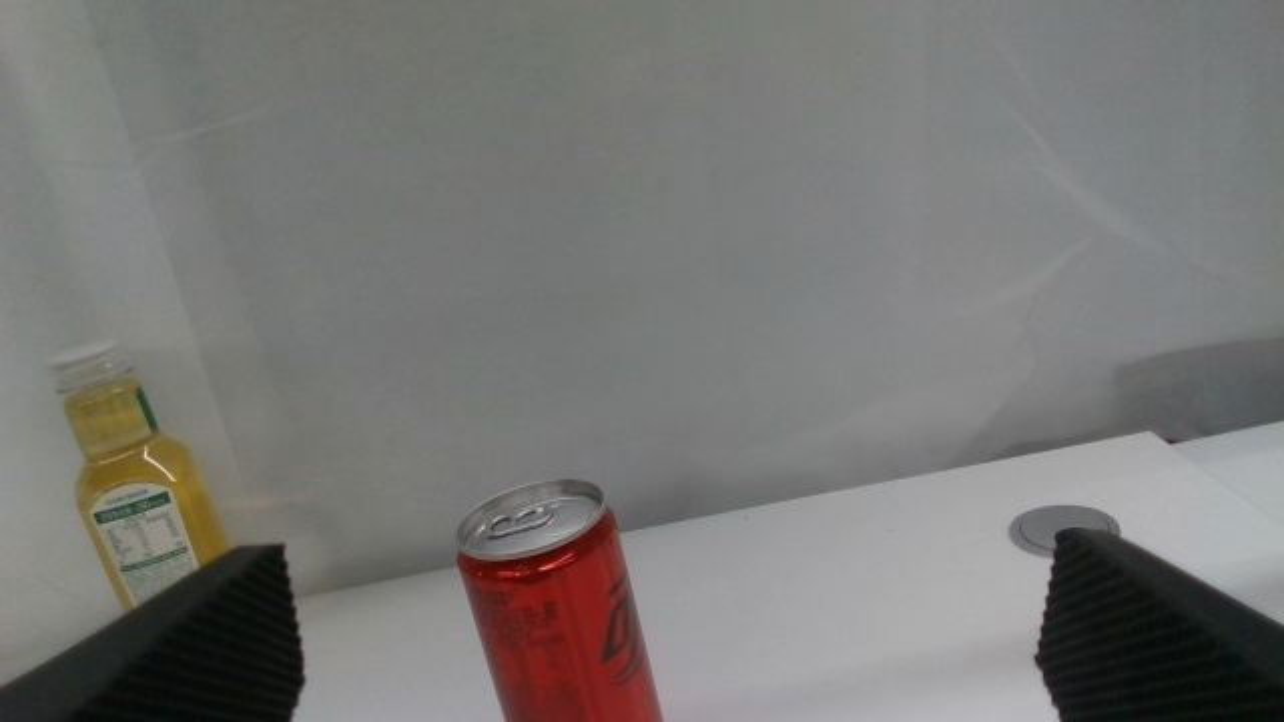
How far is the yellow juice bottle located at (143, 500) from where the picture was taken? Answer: Estimated at 536 millimeters.
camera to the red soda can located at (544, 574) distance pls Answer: I'd say 293 millimeters.
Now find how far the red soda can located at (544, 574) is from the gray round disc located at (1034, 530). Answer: Around 344 millimeters, point to point.
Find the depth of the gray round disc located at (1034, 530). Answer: Roughly 519 millimeters from the viewpoint.
